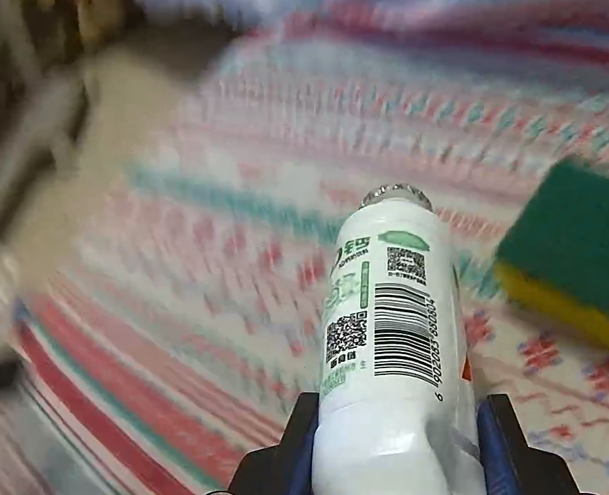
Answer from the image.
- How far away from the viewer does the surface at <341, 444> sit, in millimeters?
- It's about 84 mm away.
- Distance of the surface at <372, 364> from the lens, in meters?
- 0.096 m or so.
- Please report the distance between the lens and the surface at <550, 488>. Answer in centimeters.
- Roughly 6.3 cm.
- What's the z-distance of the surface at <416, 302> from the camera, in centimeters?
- Estimated at 10.8 cm.
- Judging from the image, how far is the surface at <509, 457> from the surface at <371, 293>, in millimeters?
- Around 52 mm, point to point.
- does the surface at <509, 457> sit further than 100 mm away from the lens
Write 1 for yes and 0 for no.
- 0
